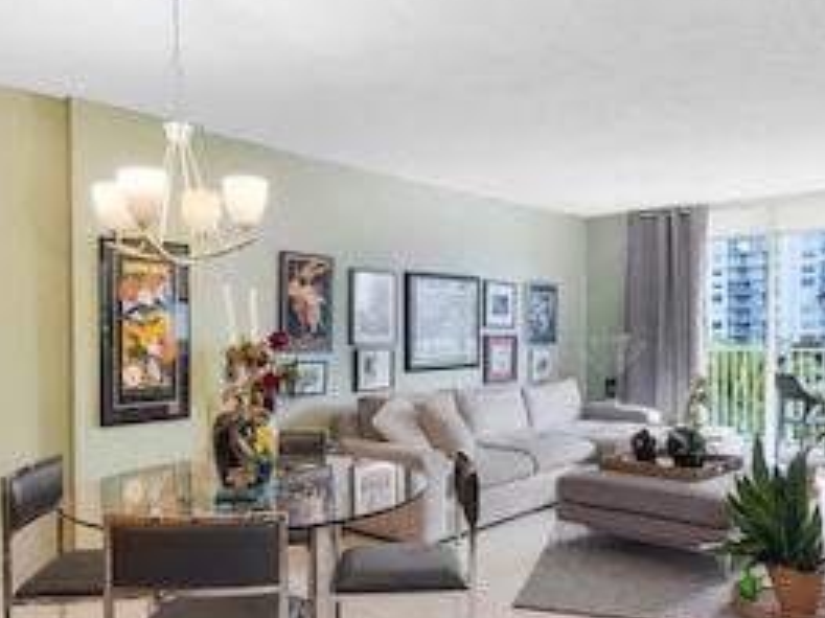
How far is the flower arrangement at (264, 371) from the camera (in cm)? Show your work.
Edges: (270, 332), (270, 413)
Physical size ~ 29.4 cm
Apparent size = 413 - 332 = 81 px
Focal length ~ 780 px
Depth = focal length * physical size / apparent size = 780 * 29.4 / 81 = 283.1 cm
